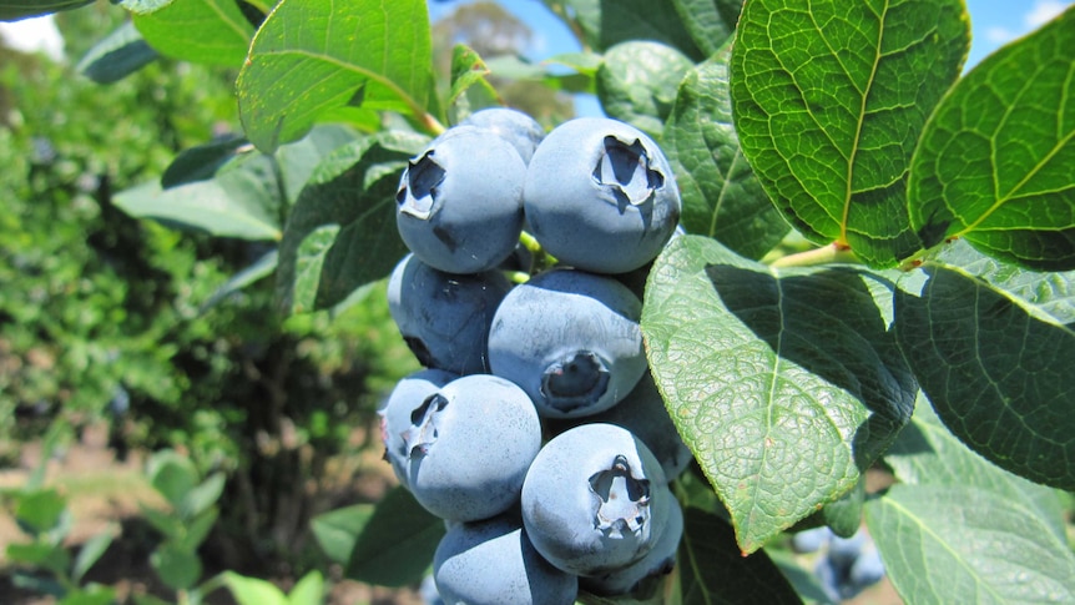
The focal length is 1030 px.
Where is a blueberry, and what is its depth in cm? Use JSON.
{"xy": [601, 196], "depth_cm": 11.0}
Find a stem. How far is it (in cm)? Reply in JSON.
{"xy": [817, 257], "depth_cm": 12.6}
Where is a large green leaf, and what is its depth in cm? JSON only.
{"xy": [775, 378], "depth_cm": 10.0}
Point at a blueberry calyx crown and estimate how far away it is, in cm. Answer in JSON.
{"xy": [620, 499], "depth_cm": 10.9}
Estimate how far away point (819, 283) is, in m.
0.113
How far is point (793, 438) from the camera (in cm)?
9.5
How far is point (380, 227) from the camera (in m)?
0.141
